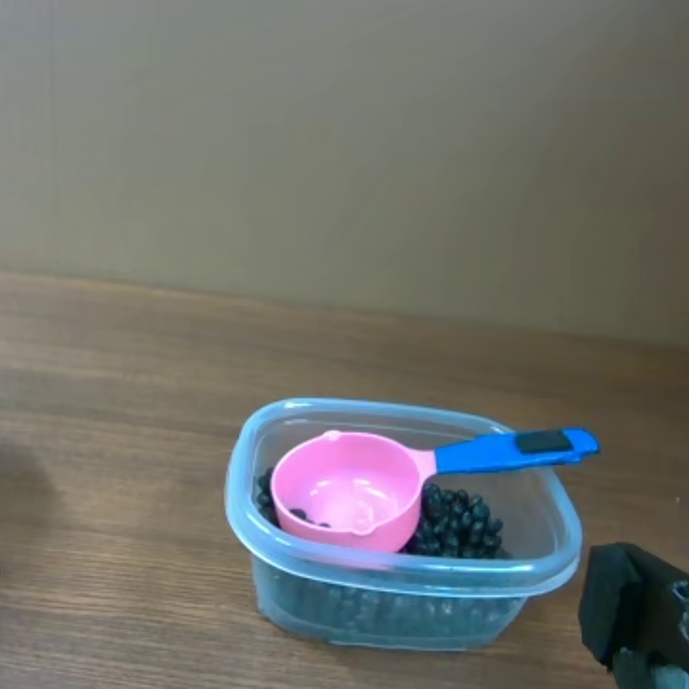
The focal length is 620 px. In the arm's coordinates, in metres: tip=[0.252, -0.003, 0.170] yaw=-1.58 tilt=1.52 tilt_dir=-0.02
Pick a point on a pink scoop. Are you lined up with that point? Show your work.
Pink scoop: at (347, 492)
Going straight down, the gripper lands: below the picture
Error right in the picture ≈ 0.040 m
Error up in the picture ≈ 0.177 m
Picture right, in the arm's axes = (cos(yaw), sin(yaw)) = (cos(-1.58), sin(-1.58)) = (-0.009, -1.000)
Picture up, in the arm's axes = (-sin(yaw), cos(yaw)) = (1.000, -0.009)
Move = error right · picture right + error up · picture up = 0.040 · (-0.009, -1.000) + 0.177 · (1.000, -0.009) = (0.177, -0.042) m
Target = tip + move = (0.252, -0.003) + (0.177, -0.042) = (0.429, -0.045) m
Distance to move = √(0.177² + (-0.042)²) = 0.182 m
Lined up (within 0.02 m)? 0.182 ≥ 0.02, so no
